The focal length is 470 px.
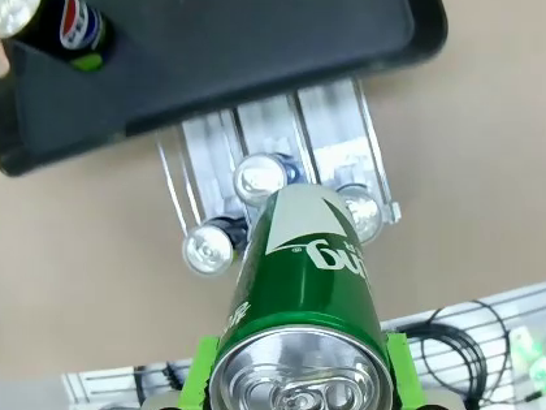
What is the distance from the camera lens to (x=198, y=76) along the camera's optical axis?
41.4 centimetres

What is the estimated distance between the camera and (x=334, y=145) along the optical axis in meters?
0.550

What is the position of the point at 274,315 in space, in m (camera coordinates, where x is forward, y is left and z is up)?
(0.117, 0.000, -0.028)

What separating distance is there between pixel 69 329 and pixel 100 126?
14.43 inches

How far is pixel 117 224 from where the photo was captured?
61.9 cm

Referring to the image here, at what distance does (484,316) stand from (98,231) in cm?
59.6

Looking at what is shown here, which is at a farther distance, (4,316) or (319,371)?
(4,316)

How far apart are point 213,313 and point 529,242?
1.359 ft

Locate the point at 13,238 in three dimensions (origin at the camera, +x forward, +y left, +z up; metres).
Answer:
(0.656, 0.402, -0.050)

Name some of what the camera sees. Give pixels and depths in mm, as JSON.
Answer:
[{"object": "green Chilsung can", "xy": [303, 337], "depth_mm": 114}]

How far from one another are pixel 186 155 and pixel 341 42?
0.273 meters

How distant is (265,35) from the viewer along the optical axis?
39.9cm

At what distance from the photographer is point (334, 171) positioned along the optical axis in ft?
1.808

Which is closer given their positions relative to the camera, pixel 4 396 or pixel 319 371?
pixel 319 371

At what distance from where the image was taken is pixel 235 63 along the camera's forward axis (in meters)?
0.407

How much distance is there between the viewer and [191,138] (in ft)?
1.901

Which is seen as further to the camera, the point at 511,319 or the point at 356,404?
the point at 511,319

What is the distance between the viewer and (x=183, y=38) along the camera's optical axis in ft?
1.354
